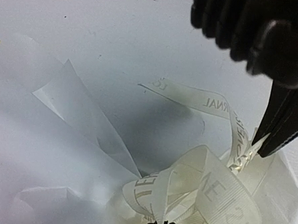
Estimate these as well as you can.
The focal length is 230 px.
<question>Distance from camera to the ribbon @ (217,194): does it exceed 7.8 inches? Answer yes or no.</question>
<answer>no</answer>
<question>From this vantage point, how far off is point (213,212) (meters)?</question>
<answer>Maybe 0.091 meters.</answer>
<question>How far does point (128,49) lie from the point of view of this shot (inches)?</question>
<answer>That's 11.3 inches.</answer>
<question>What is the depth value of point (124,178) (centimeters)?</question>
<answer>Somewhere near 14.4 centimeters.</answer>
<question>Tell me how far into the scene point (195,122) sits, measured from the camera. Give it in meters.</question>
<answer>Maybe 0.238 meters.</answer>
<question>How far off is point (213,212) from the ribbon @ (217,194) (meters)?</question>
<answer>roughly 0.009 meters</answer>
